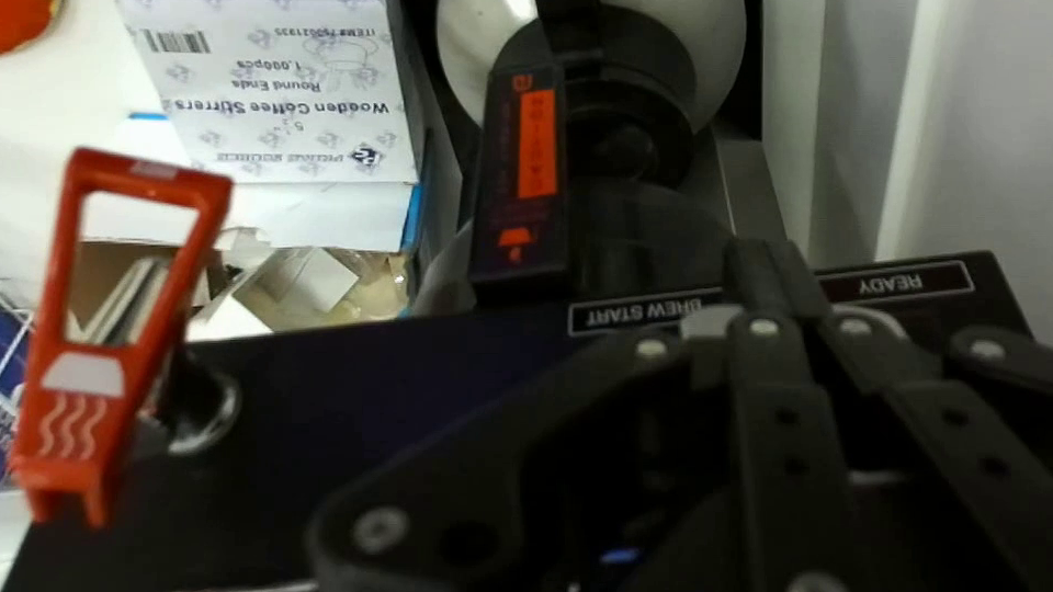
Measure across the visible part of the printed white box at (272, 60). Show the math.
Physical size ≈ 14.3 cm
Opposite edges: (142, 59), (394, 61)
Apparent size = sqrt((394 - 142)^2 + (61 - 59)^2) = 252 px
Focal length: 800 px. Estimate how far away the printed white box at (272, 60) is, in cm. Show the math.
Depth = focal length * physical size / apparent size = 800 * 14.3 / 252 = 45.4 cm
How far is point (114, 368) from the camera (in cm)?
13.7
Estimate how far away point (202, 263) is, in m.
0.149
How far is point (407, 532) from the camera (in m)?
0.085
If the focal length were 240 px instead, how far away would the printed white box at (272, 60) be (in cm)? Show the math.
Depth = focal length * physical size / apparent size = 240 * 14.3 / 252 = 13.6 cm
